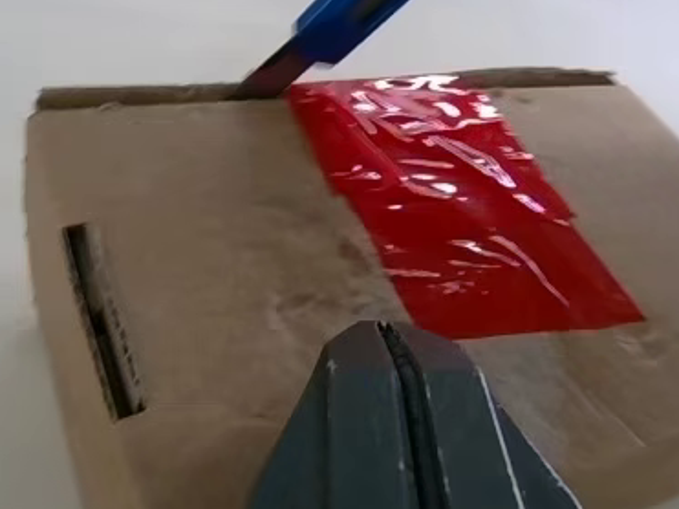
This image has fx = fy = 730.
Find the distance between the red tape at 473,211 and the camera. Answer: The red tape at 473,211 is at a depth of 141mm.
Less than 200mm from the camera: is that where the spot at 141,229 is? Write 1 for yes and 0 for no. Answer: 1
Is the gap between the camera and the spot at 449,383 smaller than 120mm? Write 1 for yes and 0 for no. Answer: 1
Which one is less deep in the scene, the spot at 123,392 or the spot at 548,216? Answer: Between the spot at 123,392 and the spot at 548,216, the one more in the foreground is the spot at 123,392.
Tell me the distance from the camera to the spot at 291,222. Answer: In camera coordinates, the spot at 291,222 has a depth of 126mm.
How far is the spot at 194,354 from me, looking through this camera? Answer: The distance from the camera to the spot at 194,354 is 103mm.
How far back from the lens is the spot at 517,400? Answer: The range from the camera to the spot at 517,400 is 112mm.
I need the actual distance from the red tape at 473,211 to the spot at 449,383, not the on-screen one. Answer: The distance separating the red tape at 473,211 and the spot at 449,383 is roughly 73mm.
